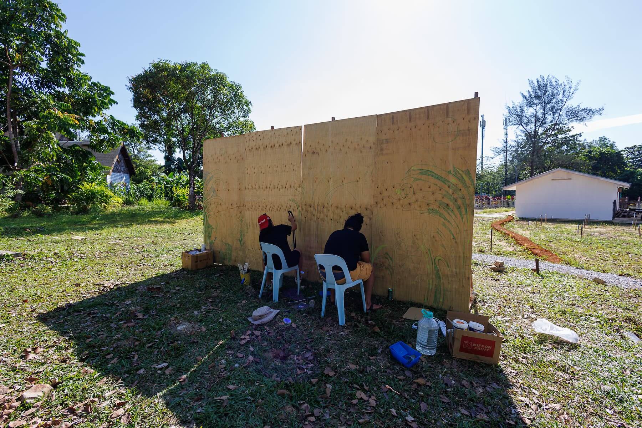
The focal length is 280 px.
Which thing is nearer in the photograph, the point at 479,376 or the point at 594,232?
the point at 479,376

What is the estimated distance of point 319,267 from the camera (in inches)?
163

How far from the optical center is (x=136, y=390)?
2.67 meters

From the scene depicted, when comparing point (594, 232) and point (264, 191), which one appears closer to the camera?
point (264, 191)

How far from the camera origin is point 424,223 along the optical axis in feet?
14.7

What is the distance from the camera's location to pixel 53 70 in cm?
1495

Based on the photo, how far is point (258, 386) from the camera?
276 cm

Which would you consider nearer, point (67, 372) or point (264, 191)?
point (67, 372)

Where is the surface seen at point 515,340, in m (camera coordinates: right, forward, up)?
(2.53, 3.58, -1.64)

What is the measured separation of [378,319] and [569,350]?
7.53 feet

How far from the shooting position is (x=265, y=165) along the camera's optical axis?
20.1ft

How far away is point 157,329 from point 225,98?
18.0m

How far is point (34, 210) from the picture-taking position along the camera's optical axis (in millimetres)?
15195

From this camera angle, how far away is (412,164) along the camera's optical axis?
452 centimetres

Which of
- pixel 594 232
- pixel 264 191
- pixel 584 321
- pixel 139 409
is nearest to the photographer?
pixel 139 409

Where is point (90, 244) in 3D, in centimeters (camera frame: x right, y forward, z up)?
(-736, 881, -97)

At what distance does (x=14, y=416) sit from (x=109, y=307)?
2345mm

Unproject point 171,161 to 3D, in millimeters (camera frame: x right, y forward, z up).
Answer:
(-15221, 28125, 5365)

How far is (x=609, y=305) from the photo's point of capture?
4.55m

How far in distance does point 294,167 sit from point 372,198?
1808 mm

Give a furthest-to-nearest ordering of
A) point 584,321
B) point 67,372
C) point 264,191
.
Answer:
point 264,191 > point 584,321 > point 67,372

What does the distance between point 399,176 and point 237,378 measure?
12.0 feet

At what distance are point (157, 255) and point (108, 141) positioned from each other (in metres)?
13.0
